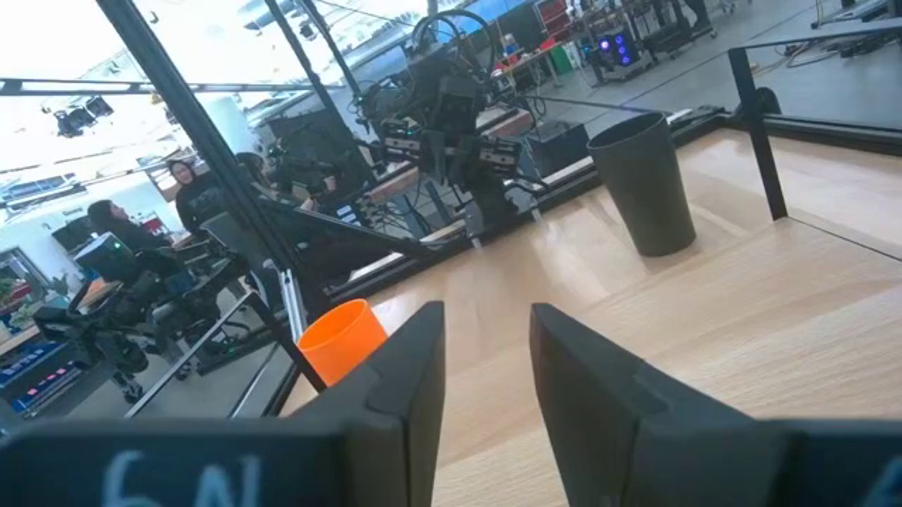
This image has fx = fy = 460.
> How far should the hand move laterally to line up with the orange cup?
Left by 11.4 cm.
> Should the arm shift up or down, in the image from its camera, to be aimed at the orange cup?
Down.
> In gripper-forward terms, how far away is the orange cup from the tips?
30.2 cm.
